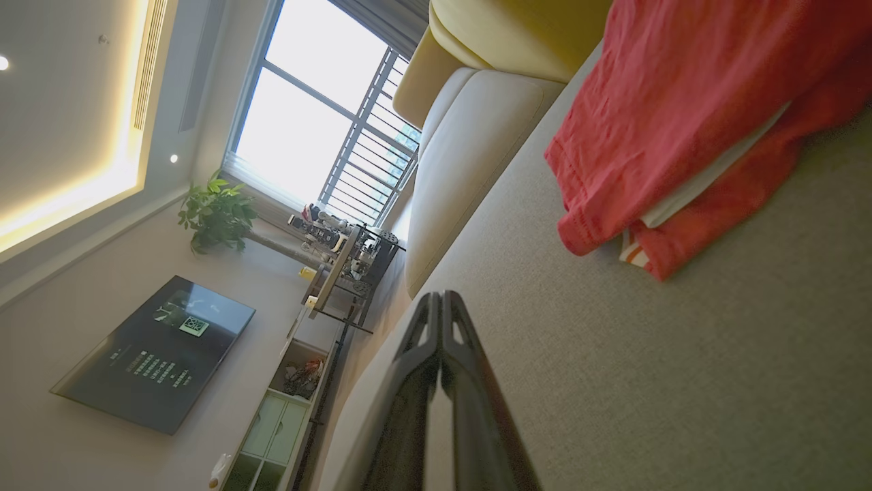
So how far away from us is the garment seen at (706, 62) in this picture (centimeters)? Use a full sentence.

The distance between the lens and the garment seen at (706, 62) is 14.7 cm.

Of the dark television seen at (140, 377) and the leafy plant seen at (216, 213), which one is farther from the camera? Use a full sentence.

In this photo, of the leafy plant seen at (216, 213) and the dark television seen at (140, 377), the more distant one is the leafy plant.

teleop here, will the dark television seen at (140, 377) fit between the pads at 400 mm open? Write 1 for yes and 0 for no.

0

